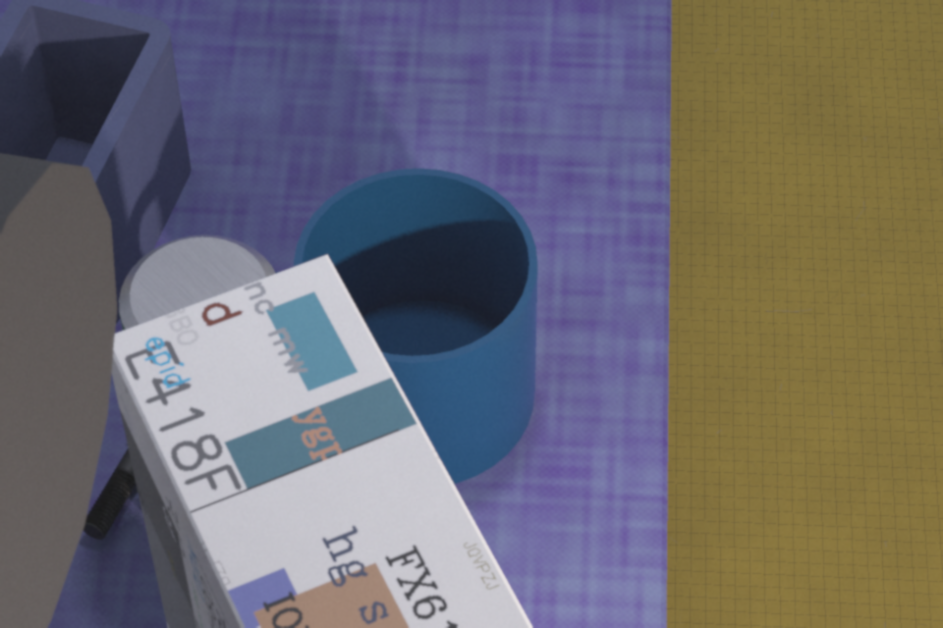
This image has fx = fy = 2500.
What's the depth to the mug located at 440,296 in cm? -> 97.2
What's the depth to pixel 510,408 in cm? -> 91.5
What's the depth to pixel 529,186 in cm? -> 101.3
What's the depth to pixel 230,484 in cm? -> 59.0
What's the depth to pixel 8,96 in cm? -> 96.5
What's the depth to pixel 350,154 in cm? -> 102.4
